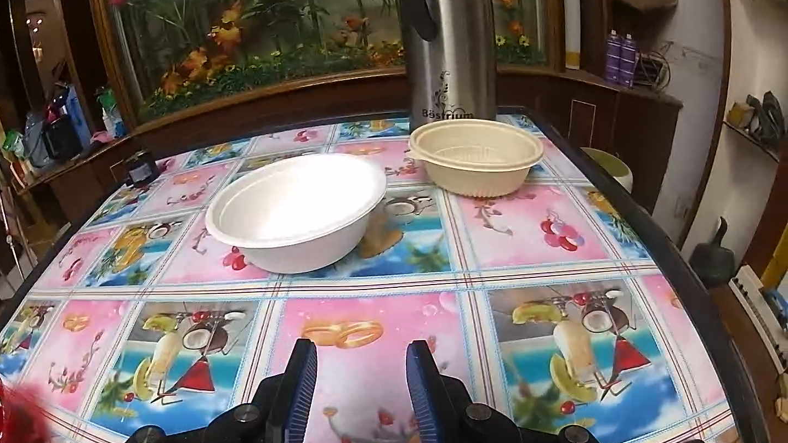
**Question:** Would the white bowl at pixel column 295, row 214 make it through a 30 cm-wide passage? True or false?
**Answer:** True

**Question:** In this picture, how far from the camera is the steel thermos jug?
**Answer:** Roughly 32.6 cm

